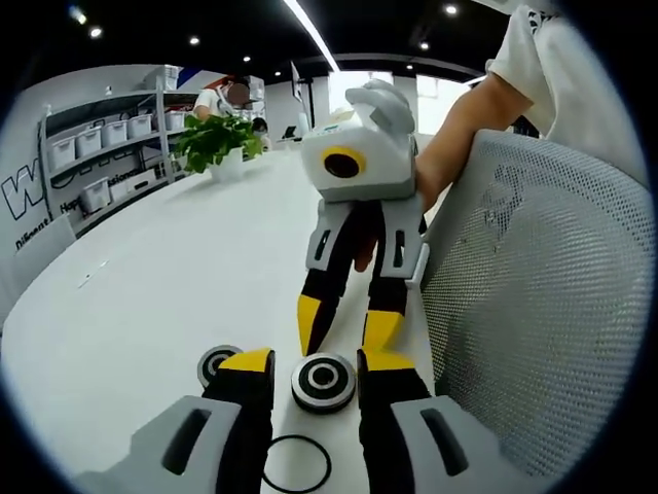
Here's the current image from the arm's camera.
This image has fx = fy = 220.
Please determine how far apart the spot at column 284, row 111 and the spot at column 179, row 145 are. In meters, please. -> Close to 5.100 meters.
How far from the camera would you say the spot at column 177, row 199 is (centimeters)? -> Roughly 65.7 centimeters from the viewpoint.
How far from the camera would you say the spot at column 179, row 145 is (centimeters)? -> It's 60.2 centimeters away.
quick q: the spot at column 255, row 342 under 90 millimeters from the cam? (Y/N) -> N
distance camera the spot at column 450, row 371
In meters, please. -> Depth: 0.147 meters.
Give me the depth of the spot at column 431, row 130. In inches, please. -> 169.3 inches or so.
